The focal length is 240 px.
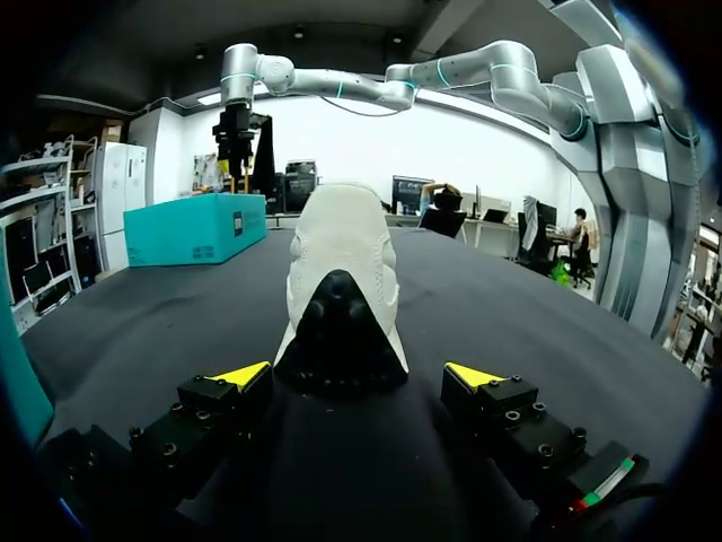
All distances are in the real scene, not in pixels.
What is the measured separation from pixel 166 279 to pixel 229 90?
0.494m

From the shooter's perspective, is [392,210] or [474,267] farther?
[392,210]

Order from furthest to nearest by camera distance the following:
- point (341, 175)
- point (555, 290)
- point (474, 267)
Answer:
1. point (341, 175)
2. point (474, 267)
3. point (555, 290)

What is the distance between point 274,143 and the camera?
9.137 feet

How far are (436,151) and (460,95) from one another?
99.0 cm

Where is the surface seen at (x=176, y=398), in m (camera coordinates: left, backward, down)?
(0.120, -0.107, 0.080)

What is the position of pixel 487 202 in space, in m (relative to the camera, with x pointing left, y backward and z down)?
(-1.975, -3.162, -1.134)

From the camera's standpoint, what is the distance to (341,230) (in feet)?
0.409

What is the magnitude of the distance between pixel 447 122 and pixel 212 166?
356.2 centimetres

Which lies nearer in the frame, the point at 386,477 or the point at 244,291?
the point at 386,477

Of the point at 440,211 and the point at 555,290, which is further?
the point at 440,211

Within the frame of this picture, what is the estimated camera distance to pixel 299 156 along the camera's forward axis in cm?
288.0

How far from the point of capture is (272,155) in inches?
80.94

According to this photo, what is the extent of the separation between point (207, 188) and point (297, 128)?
62.57 inches

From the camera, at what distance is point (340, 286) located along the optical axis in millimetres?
114

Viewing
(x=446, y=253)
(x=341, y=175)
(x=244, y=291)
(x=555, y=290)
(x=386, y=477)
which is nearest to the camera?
(x=386, y=477)

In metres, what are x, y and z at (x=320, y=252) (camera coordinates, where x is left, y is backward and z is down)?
(0.020, -0.125, -0.013)

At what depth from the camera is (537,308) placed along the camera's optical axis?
0.250m

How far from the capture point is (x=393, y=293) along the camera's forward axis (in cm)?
14.3

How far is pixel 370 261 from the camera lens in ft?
0.411

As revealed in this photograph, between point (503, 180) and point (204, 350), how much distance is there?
4.266 metres

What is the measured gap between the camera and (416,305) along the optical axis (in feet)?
0.874

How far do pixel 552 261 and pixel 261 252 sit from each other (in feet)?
10.746
